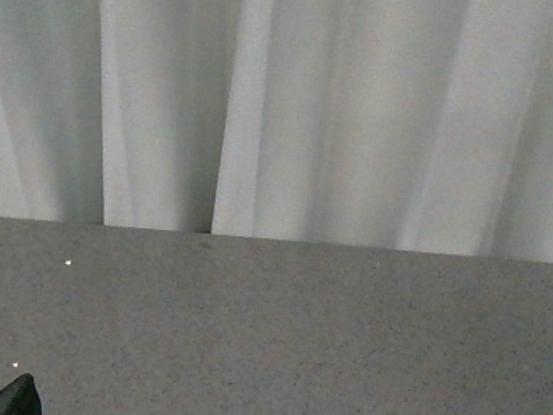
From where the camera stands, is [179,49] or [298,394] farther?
[179,49]

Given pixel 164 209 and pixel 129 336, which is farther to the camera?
pixel 164 209

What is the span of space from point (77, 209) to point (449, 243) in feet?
1.349

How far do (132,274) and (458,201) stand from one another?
33.2cm

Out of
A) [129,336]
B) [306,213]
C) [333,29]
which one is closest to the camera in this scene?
[129,336]

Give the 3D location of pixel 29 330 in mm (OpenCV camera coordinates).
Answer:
(-210, 105, 529)

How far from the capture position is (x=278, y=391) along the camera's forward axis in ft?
1.574

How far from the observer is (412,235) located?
26.85 inches

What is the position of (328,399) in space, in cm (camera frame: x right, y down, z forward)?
(3.9, 14.4, 47.4)

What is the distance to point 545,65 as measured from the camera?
59.5cm

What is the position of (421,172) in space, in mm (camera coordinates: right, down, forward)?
(144, -33, 652)

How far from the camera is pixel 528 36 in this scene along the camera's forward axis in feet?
1.869

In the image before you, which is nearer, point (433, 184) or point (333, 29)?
point (333, 29)

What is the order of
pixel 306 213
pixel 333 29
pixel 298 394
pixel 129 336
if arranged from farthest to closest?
pixel 306 213, pixel 333 29, pixel 129 336, pixel 298 394

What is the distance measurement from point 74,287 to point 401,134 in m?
0.348

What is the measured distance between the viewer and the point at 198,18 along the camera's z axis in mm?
616

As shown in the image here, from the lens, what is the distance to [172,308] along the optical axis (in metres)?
0.571

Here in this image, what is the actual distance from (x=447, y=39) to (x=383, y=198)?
0.555 ft

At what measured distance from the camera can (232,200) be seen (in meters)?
0.669

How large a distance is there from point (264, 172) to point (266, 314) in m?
0.152

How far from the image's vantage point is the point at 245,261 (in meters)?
0.652

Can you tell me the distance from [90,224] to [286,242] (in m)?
0.220

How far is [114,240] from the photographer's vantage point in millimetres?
676
